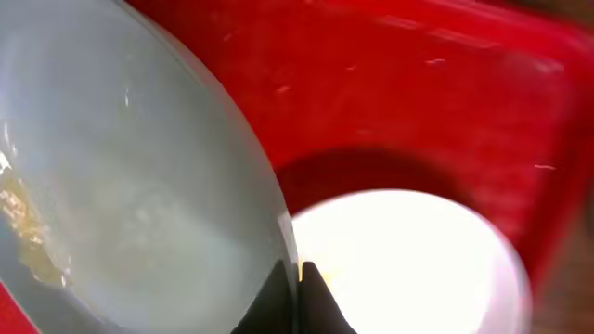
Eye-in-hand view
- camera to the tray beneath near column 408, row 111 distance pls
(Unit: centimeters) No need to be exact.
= 17
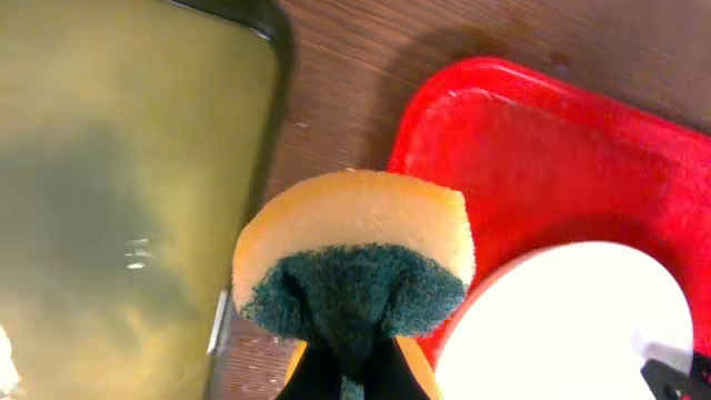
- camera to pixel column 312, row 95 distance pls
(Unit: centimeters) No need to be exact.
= 19
